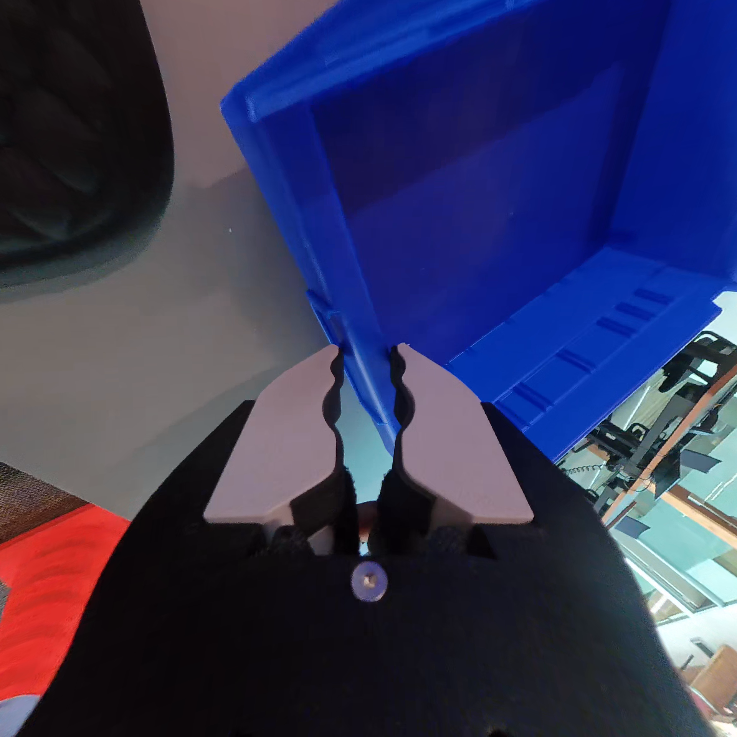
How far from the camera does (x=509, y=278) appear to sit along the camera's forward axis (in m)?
0.232

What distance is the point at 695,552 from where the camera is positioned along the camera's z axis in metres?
4.601

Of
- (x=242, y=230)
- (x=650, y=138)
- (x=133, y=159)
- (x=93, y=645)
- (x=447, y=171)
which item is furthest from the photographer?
(x=650, y=138)

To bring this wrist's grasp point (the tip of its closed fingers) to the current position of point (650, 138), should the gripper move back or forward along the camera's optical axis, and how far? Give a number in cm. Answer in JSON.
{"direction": "forward", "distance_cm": 8.1}

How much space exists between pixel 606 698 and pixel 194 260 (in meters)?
0.156

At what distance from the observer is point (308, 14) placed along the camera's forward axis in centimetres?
10.5

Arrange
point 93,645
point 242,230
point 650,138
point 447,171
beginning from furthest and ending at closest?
point 650,138, point 447,171, point 242,230, point 93,645

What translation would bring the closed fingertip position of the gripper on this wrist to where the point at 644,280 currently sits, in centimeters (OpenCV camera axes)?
(22.7, -6.4, 10.8)

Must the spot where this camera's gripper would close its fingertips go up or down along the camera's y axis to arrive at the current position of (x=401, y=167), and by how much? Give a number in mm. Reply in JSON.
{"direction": "up", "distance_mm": 87}

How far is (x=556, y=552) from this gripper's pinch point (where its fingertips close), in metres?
0.103

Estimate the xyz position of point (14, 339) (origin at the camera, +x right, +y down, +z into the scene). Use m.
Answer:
(-0.123, -0.010, 0.107)

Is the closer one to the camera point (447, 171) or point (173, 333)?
point (173, 333)

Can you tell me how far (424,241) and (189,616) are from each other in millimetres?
179

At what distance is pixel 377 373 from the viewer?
0.457 feet

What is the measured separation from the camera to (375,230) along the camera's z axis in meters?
0.156

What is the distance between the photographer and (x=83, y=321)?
0.378ft

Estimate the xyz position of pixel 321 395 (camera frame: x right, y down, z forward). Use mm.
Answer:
(-15, 9, 97)

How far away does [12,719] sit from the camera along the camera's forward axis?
483 millimetres

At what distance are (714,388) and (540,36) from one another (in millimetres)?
2168

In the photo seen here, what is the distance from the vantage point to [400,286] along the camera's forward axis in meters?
0.182

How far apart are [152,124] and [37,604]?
1.056 m

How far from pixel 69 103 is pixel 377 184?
10.6 cm

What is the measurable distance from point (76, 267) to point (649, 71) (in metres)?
0.339

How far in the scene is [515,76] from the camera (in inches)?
6.06

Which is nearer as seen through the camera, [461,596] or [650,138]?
[461,596]

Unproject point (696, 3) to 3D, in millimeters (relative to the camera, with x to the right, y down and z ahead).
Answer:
(191, -212, 179)

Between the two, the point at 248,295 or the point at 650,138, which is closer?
the point at 248,295
